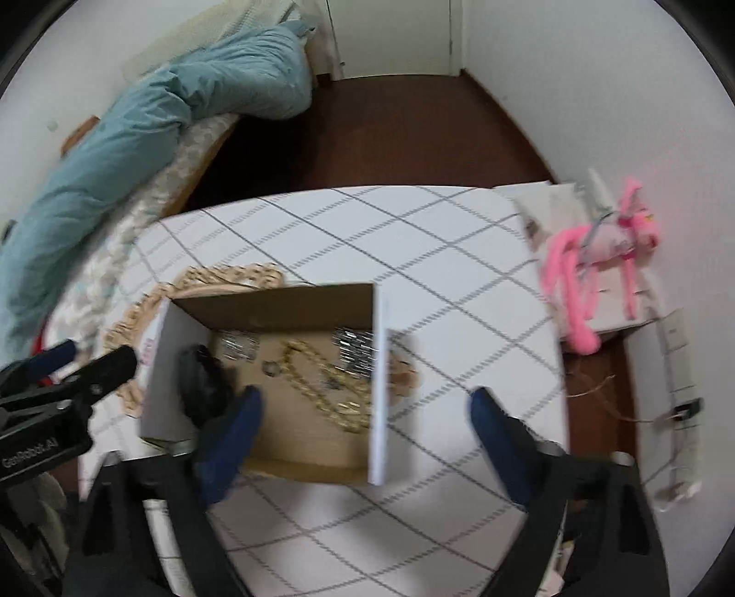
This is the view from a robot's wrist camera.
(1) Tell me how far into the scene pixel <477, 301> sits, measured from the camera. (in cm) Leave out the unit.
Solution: 24.3
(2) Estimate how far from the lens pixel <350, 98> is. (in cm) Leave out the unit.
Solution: 138.5
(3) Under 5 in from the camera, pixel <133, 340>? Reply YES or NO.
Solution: NO
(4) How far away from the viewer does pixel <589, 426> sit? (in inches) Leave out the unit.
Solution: 20.9
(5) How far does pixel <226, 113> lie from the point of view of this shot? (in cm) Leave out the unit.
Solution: 61.5
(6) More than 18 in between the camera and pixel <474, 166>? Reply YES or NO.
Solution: YES
